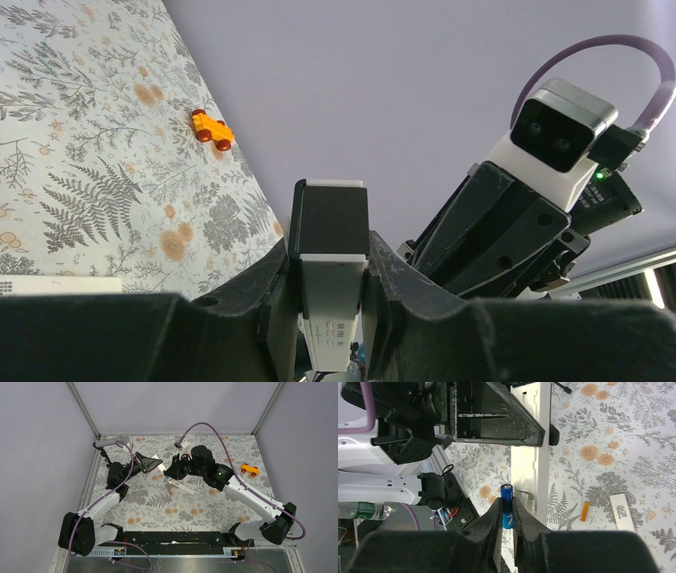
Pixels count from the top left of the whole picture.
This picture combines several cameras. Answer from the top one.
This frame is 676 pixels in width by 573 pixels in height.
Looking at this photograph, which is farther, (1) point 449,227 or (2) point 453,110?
(2) point 453,110

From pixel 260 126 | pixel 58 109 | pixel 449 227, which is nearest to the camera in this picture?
pixel 449 227

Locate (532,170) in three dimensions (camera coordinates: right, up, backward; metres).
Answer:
(0.120, 0.015, -0.211)

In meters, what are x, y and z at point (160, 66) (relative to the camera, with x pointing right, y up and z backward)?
(-0.340, 0.242, -0.645)

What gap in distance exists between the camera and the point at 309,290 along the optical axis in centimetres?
11.0

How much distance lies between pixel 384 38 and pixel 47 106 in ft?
2.01

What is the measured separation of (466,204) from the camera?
0.679ft

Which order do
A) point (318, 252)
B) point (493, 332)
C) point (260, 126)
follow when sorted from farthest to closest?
point (260, 126) > point (318, 252) > point (493, 332)

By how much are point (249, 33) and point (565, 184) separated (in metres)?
0.76

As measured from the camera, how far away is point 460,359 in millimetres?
40

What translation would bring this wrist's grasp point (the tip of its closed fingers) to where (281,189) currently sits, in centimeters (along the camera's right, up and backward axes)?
(-14.4, 3.1, -71.7)

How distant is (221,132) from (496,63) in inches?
23.75

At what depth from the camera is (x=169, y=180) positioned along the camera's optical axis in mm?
538

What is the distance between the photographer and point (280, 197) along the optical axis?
87.0cm

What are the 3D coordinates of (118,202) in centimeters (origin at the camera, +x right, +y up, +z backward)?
(-27.8, -1.1, -42.7)

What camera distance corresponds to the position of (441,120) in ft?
2.55

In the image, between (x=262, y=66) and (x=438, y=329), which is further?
(x=262, y=66)

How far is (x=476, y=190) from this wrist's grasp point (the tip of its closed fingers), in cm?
10.6

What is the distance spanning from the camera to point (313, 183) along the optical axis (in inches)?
4.35

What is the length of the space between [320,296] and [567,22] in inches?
33.23

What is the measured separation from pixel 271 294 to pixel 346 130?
752 millimetres

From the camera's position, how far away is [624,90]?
2.329 ft

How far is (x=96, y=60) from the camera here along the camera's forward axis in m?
0.49

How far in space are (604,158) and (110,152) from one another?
20.47 inches

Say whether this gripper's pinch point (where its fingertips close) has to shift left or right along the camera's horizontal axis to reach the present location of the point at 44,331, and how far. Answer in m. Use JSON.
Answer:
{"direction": "left", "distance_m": 0.025}

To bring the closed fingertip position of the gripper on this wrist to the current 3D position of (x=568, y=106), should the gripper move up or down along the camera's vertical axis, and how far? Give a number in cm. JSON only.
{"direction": "up", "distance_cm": 6.7}

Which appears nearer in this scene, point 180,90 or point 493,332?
point 493,332
